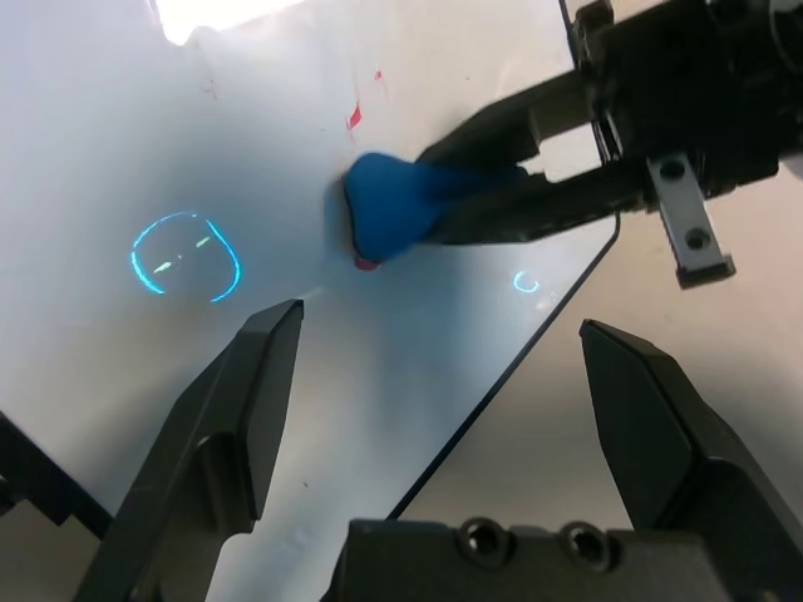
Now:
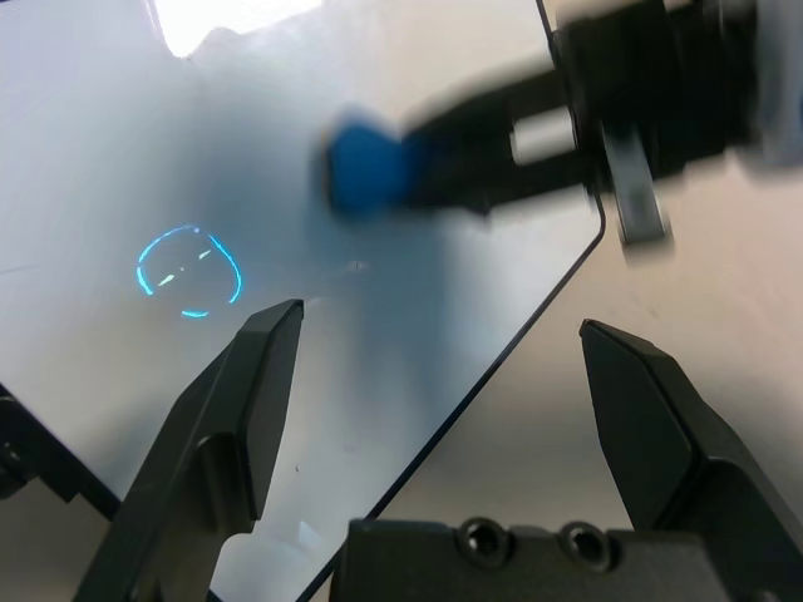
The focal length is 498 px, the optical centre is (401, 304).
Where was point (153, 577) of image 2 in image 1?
on the gripper
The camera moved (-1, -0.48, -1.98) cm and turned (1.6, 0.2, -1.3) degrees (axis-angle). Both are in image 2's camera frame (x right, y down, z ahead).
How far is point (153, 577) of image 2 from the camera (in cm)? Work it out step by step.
Match in image 1: it moves with the camera, so can't triangulate
Depth ~ 6.1 cm
